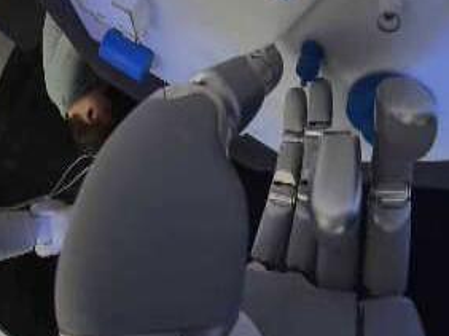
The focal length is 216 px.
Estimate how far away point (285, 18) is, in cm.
11.0
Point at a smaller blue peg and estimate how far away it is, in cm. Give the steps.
Location: (309, 56)
Edges: (304, 85), (315, 42)
Span in pixels = √((315 − 304)² + (85 − 42)²) = 44 px
Real span ≈ 2.4 cm
Depth = focal length × real span ÷ span in pixels = 216 × 2.4 ÷ 44 = 11.8 cm
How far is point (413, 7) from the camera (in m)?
0.070
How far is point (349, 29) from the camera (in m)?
0.101
